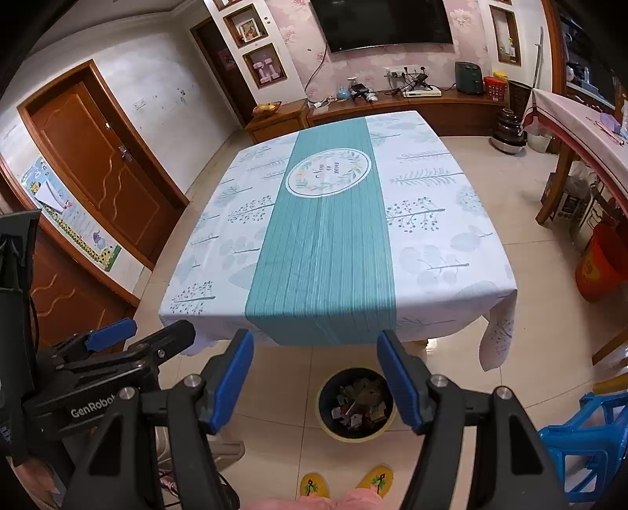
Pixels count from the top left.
Where in the image do you see a hanging tablecloth, and how far from the camera (in cm)? If it isn't there, say 'none'.

(x=443, y=251), 31.1 centimeters

How far is the spot at (x=297, y=69) from the spot at (x=160, y=272) in cm?

209.0 centimeters

Please tell me the depth of the spot at (x=149, y=206) as seen from the camera. Report lengths in cm.

191.5 centimeters

